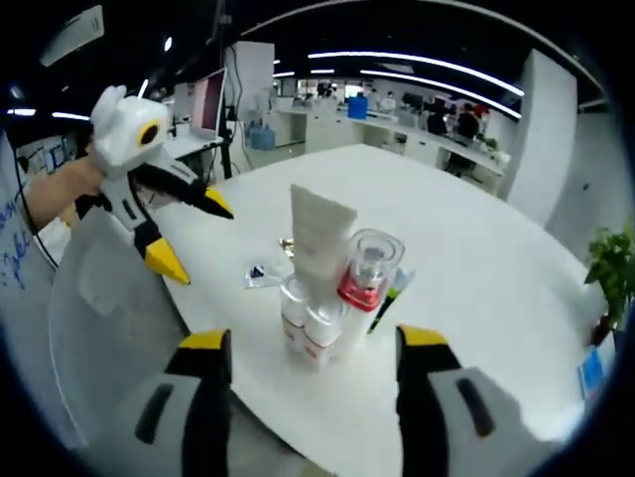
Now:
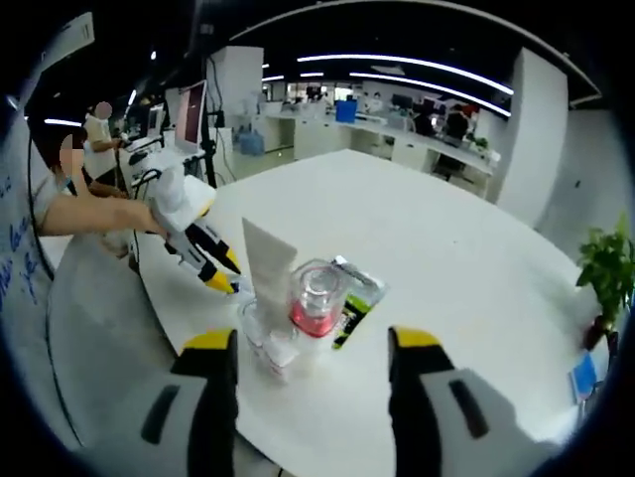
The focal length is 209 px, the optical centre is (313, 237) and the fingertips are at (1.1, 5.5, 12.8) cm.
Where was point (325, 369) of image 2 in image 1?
[358, 354]
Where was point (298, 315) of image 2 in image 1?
[348, 286]
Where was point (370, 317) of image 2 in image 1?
[396, 304]
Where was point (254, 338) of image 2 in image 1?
[293, 317]
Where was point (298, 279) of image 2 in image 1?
[354, 246]
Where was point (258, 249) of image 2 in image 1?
[308, 216]
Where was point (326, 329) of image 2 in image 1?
[375, 302]
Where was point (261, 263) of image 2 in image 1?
[309, 232]
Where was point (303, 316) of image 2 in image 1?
[354, 287]
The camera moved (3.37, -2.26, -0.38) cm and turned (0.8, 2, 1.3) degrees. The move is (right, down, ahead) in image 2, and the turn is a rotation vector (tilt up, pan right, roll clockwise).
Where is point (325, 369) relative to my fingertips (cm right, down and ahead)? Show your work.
In image 1: (358, 354)
Lens distortion: too large to triangulate
Estimated depth ≈ 22.9 cm
Right of the camera ≈ 1.6 cm
Down from the camera ≈ 16.9 cm
Offset = (right, down, depth) - fingertips = (1.6, 16.9, 22.9) - (1.1, 5.5, 12.8) = (0.5, 11.4, 10.1) cm
Would closing now pinch that exact spot? no
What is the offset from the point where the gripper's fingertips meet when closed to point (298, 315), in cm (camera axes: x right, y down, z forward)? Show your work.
In image 1: (348, 286)
Lens distortion: small
With the camera's turn undone = (348, 286) rotated by (-0.8, -2, -1.3) degrees = (342, 288)
Parallax in x = 342 - 298 = 44 px
Pixels from centre = 342 - 313 = 29 px
Depth = (focal length × move right - pixels from centre × move ahead) / parallax = (209 × 3.37 - 29 × (-0.38)) / 44 = (704.33 - (-11.02)) / 44 = 715.35 / 44 = 16.3 cm
Right of the camera ≈ -1.3 cm
Down from the camera ≈ 6.4 cm
Offset = (right, down, depth) - fingertips = (-1.3, 6.4, 16.3) - (1.1, 5.5, 12.8) = (-2.4, 0.9, 3.5) cm
Would closing now pinch that exact spot? no
